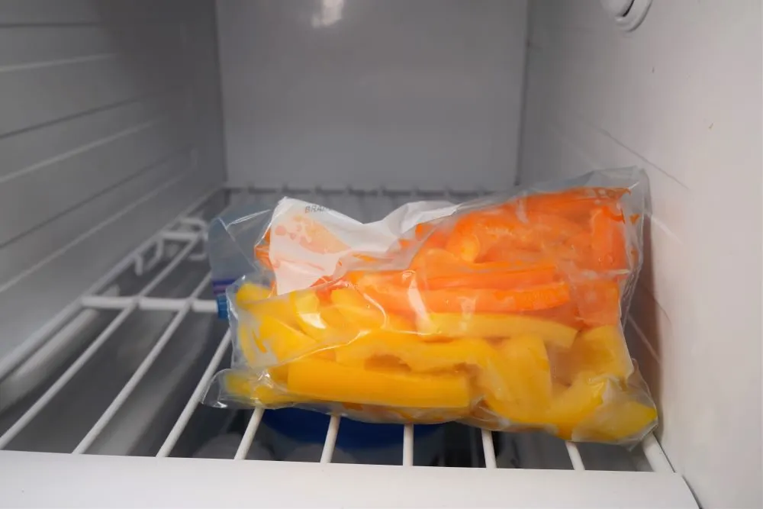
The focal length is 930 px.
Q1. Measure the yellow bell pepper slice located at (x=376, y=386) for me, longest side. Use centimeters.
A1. 7.8 cm

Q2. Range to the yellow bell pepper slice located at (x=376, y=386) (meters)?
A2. 0.397 m

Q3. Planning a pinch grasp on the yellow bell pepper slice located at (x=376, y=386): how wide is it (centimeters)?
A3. 1.4 cm

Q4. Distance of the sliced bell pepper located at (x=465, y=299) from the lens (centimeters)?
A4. 40.2 cm

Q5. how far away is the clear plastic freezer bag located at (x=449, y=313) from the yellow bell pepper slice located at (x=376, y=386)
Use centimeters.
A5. 4.5 cm

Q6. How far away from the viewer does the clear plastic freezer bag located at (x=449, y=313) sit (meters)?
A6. 0.401 m

